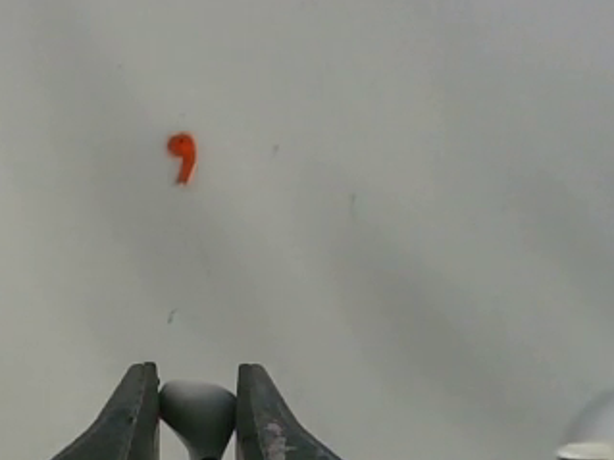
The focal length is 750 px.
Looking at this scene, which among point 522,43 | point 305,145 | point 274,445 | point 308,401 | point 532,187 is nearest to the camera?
point 274,445

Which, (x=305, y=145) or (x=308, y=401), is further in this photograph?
(x=305, y=145)

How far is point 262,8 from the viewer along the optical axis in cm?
49.9

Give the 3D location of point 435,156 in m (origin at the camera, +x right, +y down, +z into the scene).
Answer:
(0.082, -0.047, 0.509)

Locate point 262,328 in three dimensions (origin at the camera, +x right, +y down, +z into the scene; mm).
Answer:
(-26, 57, 436)

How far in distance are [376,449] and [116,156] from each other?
0.229 metres

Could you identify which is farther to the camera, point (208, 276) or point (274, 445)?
point (208, 276)

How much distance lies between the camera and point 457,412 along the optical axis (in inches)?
18.13

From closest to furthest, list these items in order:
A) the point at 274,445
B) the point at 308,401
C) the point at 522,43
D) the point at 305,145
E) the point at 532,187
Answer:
the point at 274,445 → the point at 308,401 → the point at 305,145 → the point at 532,187 → the point at 522,43

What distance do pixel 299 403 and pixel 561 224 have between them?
222mm

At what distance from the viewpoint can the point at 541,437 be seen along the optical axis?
0.474 meters

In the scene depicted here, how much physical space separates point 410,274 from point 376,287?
0.025 meters

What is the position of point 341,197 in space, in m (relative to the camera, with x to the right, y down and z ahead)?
(0.020, -0.020, 0.477)

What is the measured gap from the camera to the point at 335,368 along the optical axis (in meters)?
0.443

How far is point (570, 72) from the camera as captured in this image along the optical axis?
1.861ft

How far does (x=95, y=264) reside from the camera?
41.4 centimetres

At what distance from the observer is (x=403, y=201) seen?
49.1cm

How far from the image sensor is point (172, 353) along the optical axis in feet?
1.357

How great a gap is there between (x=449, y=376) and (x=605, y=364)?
0.112 m

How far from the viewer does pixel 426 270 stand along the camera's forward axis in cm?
48.2

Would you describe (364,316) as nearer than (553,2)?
Yes

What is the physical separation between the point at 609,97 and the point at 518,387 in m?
0.229

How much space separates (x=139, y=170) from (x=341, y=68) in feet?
0.506
